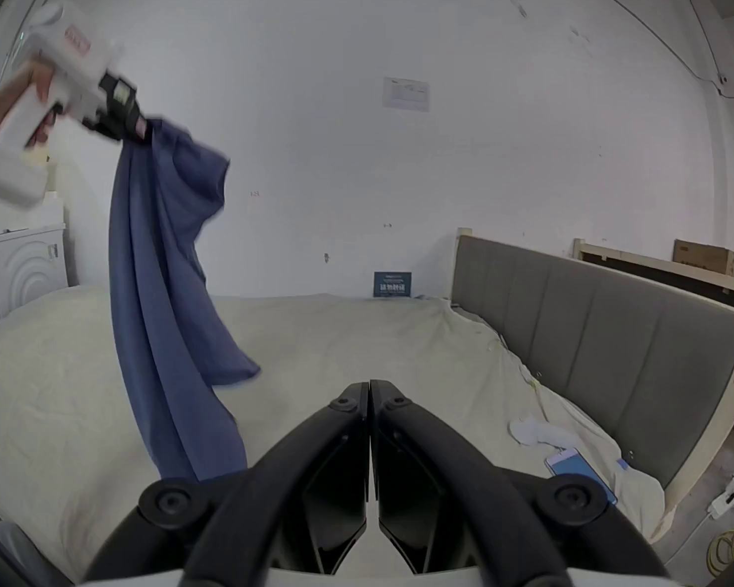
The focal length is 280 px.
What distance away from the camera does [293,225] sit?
1.204 m

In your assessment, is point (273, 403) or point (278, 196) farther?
point (278, 196)

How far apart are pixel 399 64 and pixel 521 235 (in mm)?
1059

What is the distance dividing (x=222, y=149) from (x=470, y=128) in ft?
3.870

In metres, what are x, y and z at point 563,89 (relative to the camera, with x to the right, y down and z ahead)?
(1.174, -1.174, 1.089)

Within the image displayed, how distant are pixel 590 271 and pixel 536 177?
1.065m

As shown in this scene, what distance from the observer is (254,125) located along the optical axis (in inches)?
41.54

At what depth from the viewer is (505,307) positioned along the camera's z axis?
77.9cm

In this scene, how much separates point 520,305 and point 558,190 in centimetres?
104.4

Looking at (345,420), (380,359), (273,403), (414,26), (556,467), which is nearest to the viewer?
(345,420)

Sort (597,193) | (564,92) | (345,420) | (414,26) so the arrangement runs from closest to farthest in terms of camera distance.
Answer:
(345,420)
(414,26)
(564,92)
(597,193)

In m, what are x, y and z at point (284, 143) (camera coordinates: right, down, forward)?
(-0.371, -0.653, 1.097)

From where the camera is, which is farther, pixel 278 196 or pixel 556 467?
pixel 278 196

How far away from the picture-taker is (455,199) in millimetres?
1237

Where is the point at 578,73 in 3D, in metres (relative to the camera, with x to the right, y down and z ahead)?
(1.349, -1.344, 1.057)

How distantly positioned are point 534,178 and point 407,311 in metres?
0.997

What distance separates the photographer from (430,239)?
128.0 cm

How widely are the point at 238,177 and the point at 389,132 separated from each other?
71.6 centimetres

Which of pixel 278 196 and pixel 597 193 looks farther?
pixel 597 193

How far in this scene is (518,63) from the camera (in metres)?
1.039

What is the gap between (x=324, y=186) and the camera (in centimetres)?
117.1

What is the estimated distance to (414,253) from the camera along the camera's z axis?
50.84 inches

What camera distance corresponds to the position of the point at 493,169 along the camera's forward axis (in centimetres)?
120.8
